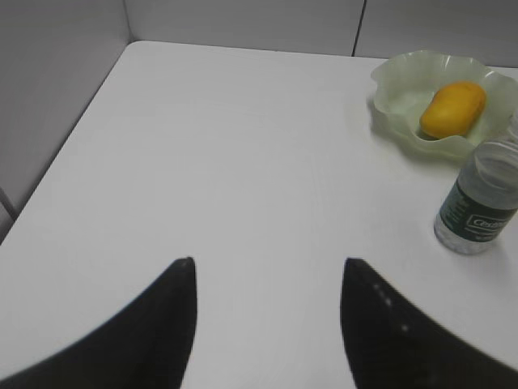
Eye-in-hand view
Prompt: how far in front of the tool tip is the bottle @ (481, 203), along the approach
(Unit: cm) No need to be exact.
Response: 24cm.

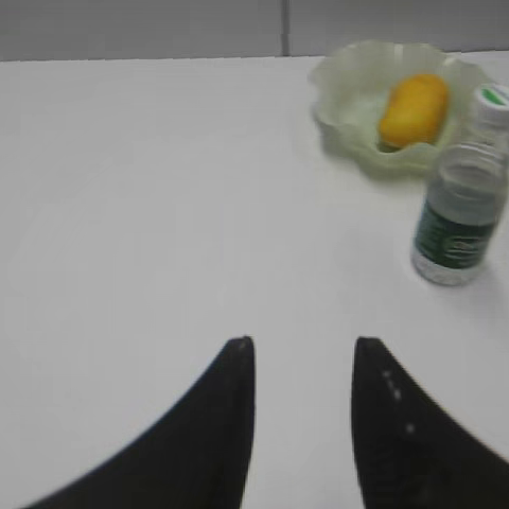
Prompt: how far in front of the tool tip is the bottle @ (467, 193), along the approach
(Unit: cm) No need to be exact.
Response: 27cm.

